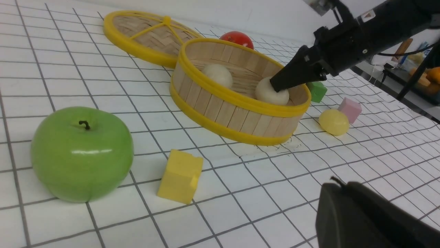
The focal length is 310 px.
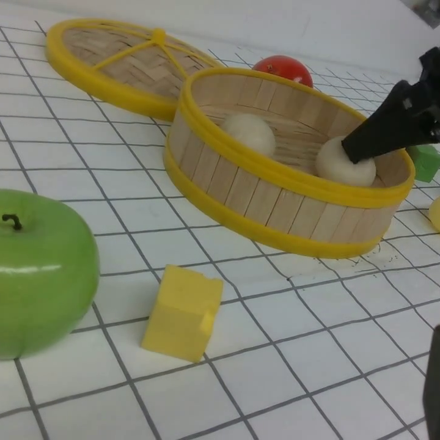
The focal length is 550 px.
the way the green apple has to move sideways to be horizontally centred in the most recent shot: right.
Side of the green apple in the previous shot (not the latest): left.
